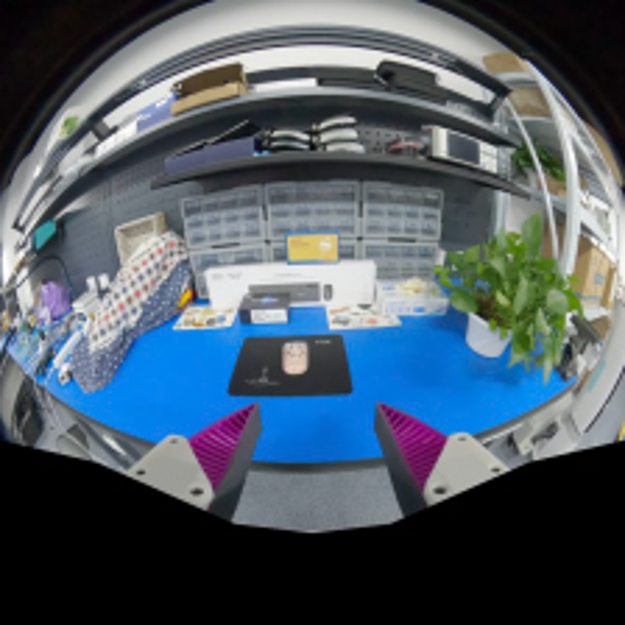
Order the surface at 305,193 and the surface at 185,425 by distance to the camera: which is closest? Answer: The surface at 185,425.
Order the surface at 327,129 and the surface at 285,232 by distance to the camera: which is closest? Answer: The surface at 327,129.
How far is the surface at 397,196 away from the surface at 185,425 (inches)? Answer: 32.4 inches.
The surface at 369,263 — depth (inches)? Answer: 28.1 inches.
